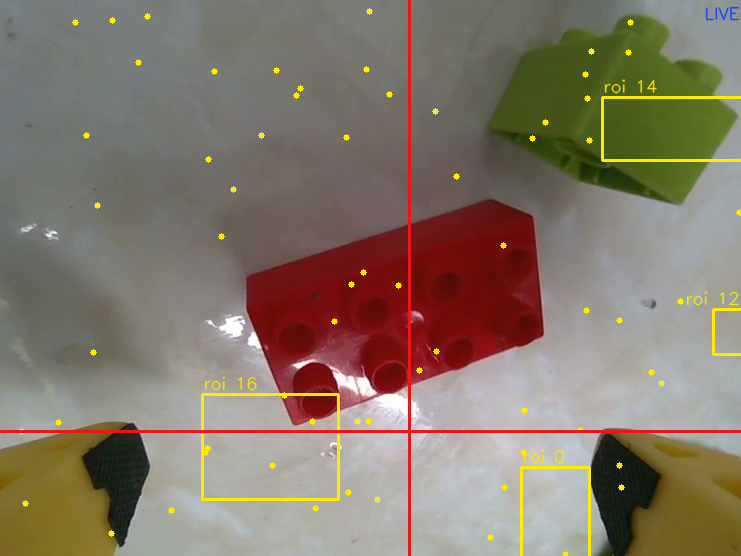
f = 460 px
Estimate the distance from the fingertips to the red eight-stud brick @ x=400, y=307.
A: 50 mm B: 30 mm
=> B
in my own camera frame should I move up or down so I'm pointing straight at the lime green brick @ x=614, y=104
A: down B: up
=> B
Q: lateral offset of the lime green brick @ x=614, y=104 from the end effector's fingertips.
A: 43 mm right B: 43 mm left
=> A
